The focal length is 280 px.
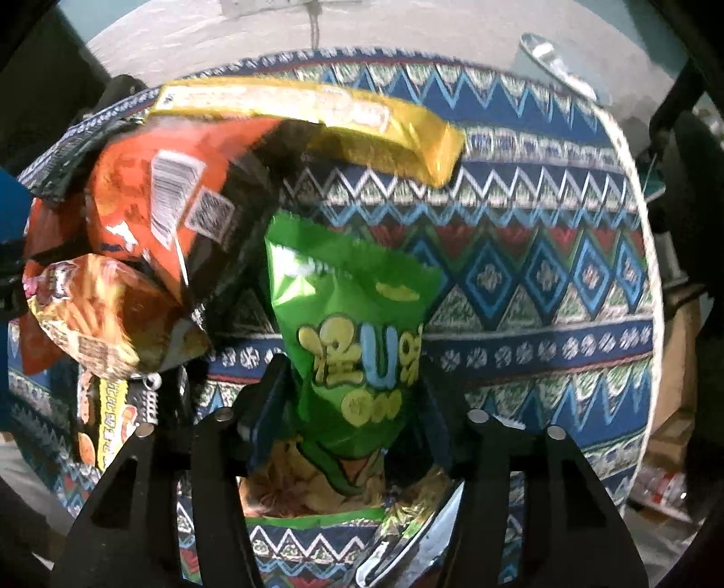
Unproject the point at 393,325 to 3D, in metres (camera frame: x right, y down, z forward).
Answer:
(0.014, 0.011, 0.092)

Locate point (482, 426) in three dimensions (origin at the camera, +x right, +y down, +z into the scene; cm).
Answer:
(3.8, 3.9, 6.8)

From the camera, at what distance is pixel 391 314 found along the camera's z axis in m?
0.09

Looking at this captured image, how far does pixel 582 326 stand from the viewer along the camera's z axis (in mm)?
116

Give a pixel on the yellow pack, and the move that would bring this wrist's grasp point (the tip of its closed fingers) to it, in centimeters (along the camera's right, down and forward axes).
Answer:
[316,118], offset (-1.8, -12.3, -1.1)

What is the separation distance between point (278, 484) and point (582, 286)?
179mm

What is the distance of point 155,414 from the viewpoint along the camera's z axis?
106 millimetres

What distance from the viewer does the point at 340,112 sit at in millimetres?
118

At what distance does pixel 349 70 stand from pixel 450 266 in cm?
14.4

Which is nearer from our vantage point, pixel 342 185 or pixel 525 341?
pixel 525 341

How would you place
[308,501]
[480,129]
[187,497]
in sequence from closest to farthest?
1. [308,501]
2. [187,497]
3. [480,129]

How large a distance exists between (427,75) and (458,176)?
0.08 metres

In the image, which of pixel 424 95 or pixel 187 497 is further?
pixel 424 95

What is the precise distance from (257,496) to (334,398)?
49mm

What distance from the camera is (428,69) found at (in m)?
0.14

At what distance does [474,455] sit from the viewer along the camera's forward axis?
0.199 feet

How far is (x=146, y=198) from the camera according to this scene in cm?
8.5

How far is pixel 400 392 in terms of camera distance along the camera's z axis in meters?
0.10

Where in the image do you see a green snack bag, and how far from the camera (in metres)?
(353,316), 0.087 metres

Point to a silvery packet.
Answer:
(407, 543)
